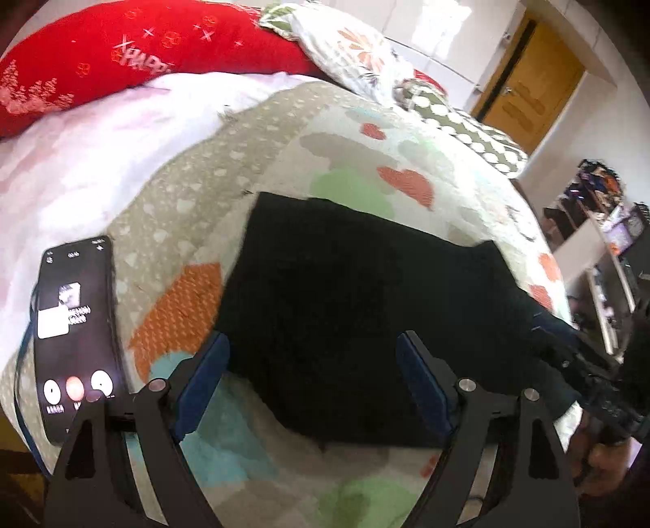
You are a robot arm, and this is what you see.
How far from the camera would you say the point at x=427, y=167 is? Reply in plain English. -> The depth of the point at x=427, y=167 is 368mm.
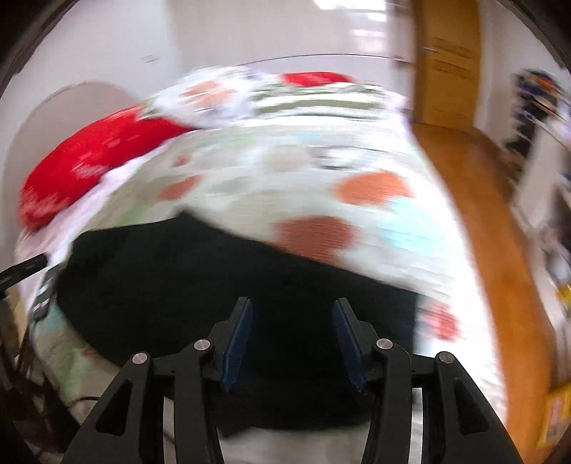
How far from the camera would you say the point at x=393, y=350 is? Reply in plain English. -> The depth of the point at x=393, y=350 is 70mm.
